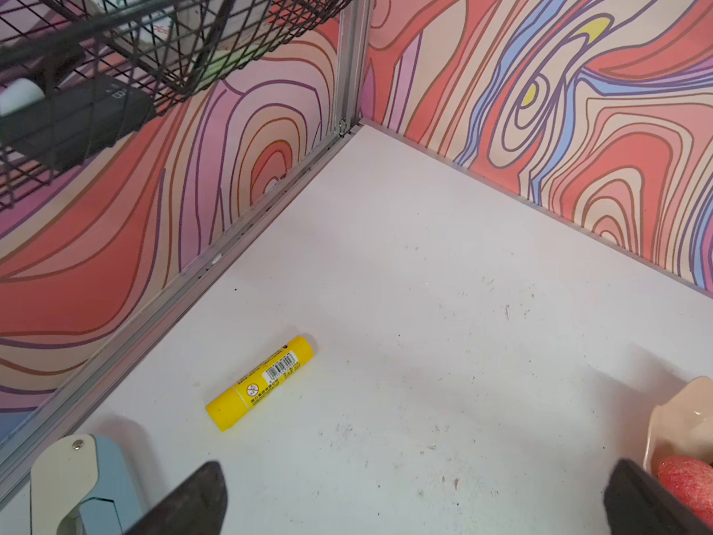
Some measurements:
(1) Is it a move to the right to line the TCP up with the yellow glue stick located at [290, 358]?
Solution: No
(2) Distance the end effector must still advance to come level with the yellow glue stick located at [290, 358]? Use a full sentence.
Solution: Looking down the gripper's axis, the fingertips are behind the yellow glue stick located at [290, 358] by 22.4 cm.
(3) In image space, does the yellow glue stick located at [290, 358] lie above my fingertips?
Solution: Yes.
